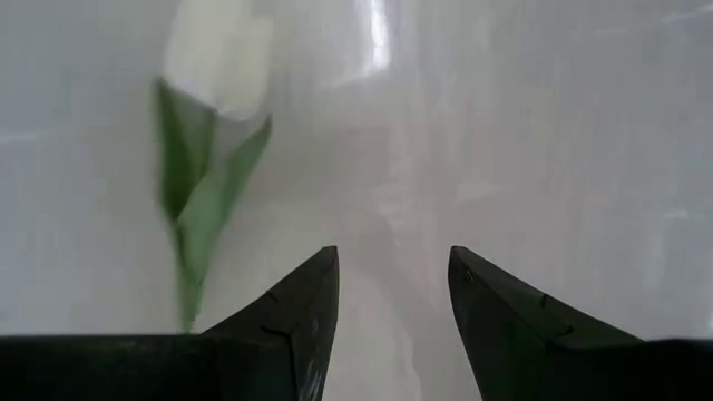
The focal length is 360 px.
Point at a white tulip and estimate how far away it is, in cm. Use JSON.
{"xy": [212, 32], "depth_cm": 14.2}
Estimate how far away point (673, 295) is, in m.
0.250
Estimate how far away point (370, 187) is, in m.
0.176
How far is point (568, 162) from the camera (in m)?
0.198
